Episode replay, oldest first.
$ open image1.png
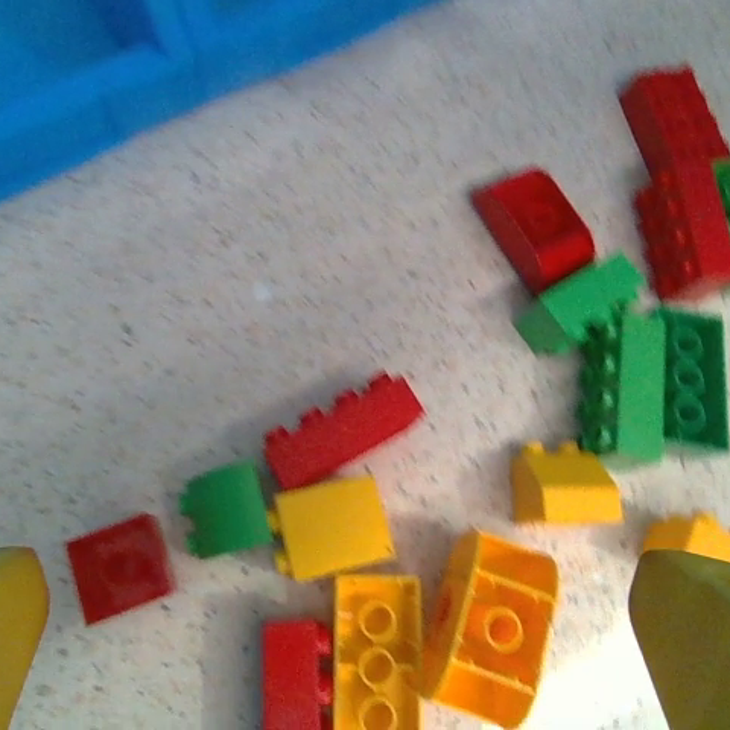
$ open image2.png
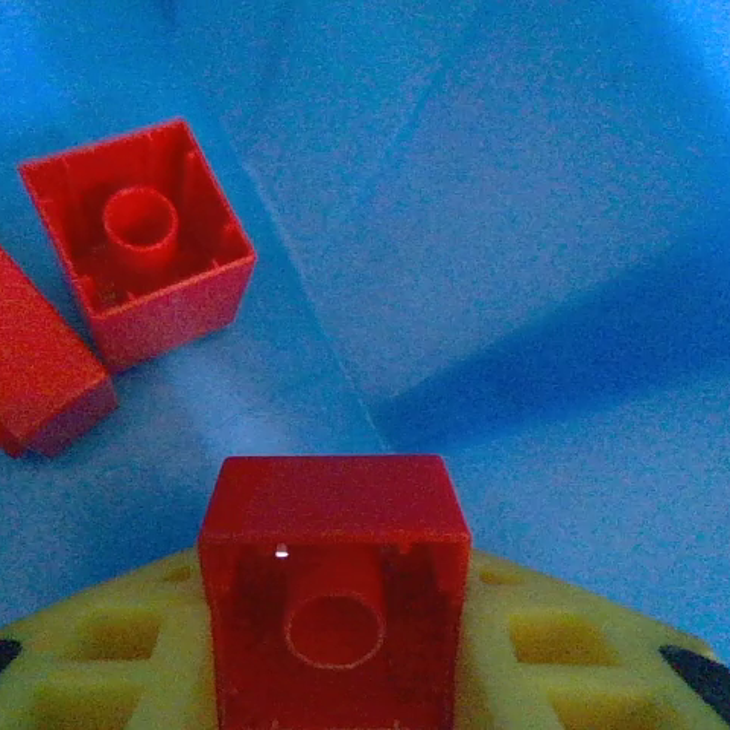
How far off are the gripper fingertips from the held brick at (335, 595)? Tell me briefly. About 2.5 centimetres from the held brick at (335, 595).
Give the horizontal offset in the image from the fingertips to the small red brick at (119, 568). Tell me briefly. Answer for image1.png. Best guess: 7.9 centimetres left.
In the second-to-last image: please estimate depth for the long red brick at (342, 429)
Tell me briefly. Its depth is about 23.1 centimetres.
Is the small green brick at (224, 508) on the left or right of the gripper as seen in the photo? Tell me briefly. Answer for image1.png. The answer is left.
